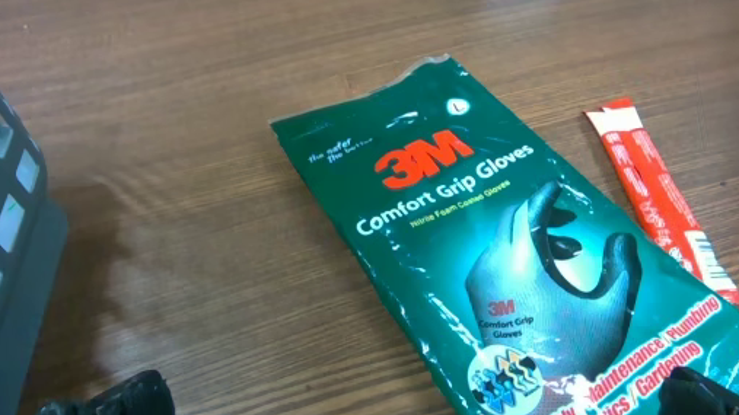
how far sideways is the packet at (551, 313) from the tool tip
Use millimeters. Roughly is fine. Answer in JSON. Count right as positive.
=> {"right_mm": 61}
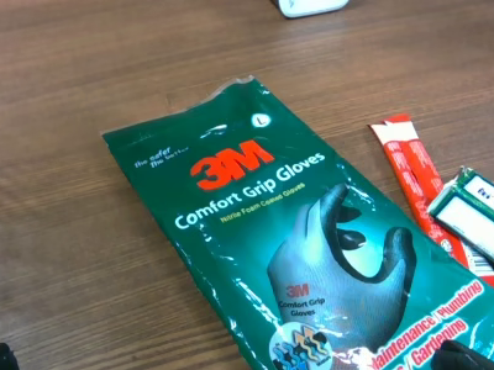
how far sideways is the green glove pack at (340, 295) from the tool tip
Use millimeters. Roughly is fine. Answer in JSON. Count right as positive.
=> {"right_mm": 61}
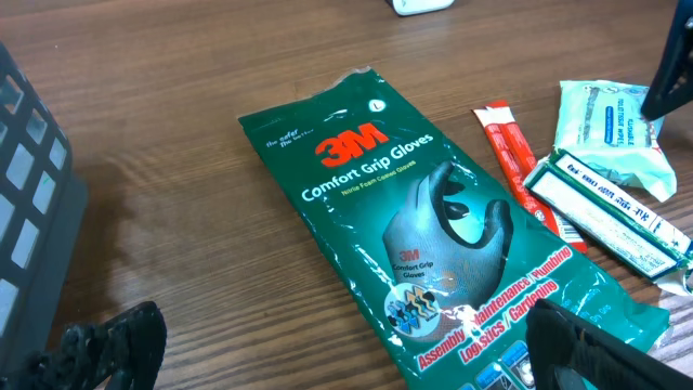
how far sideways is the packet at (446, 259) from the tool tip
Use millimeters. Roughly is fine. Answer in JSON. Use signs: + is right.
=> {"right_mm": 61}
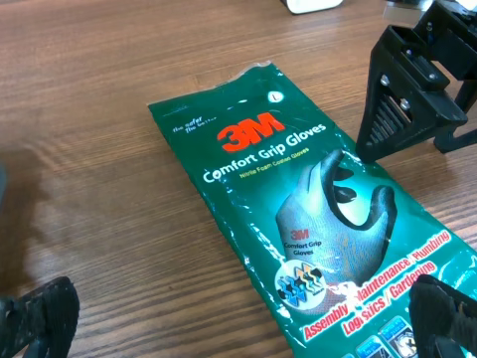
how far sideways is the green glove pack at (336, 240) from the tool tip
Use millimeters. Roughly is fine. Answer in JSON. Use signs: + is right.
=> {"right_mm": 61}
